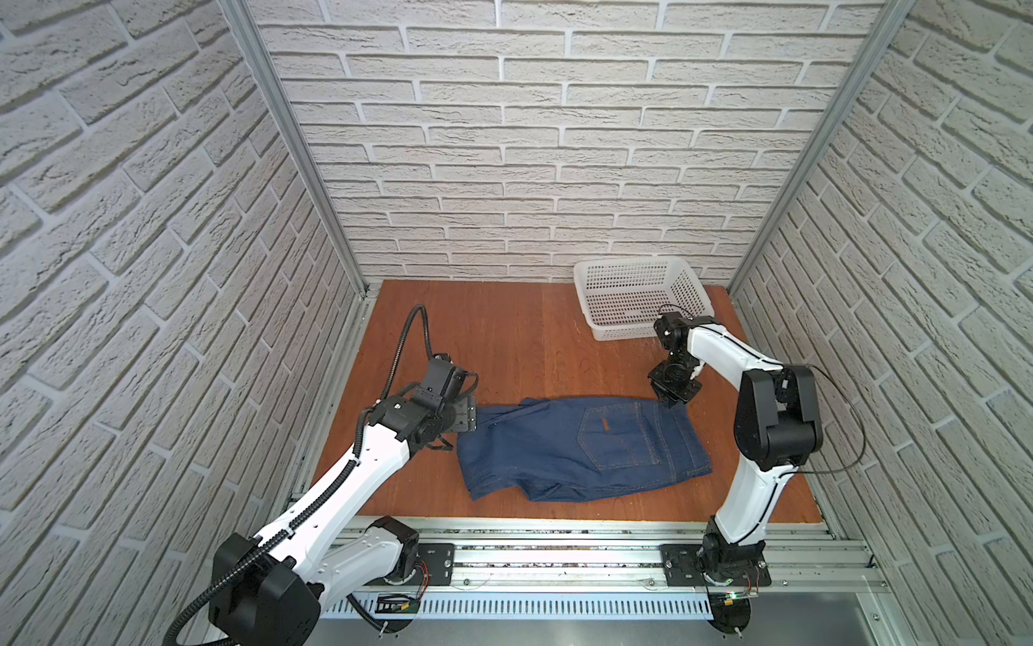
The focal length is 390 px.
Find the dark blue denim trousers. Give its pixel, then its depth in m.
(539, 450), 0.877 m
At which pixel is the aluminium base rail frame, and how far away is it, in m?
(507, 567), 0.765 m
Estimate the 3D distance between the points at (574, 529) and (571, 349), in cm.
45.9
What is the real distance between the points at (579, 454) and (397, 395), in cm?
46.7
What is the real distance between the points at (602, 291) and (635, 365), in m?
0.284
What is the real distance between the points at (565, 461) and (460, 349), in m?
0.434
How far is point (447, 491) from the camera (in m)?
0.850
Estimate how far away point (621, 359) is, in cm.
108.2
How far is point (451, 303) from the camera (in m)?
1.211
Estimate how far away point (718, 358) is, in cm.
64.4
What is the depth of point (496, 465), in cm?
80.2
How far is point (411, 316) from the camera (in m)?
0.658
